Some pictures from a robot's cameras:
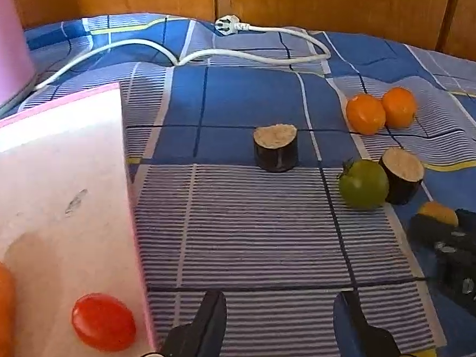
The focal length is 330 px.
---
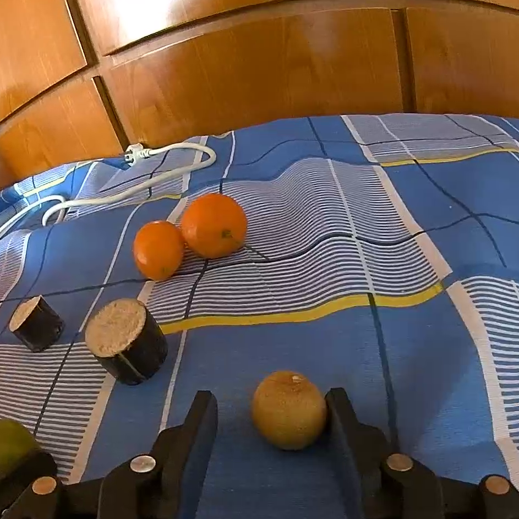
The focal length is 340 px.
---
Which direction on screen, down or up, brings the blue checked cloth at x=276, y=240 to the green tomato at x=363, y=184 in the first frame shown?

Up

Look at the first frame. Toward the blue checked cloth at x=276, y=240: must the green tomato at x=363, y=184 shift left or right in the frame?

Left

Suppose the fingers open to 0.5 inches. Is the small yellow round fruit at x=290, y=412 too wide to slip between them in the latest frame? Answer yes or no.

Yes

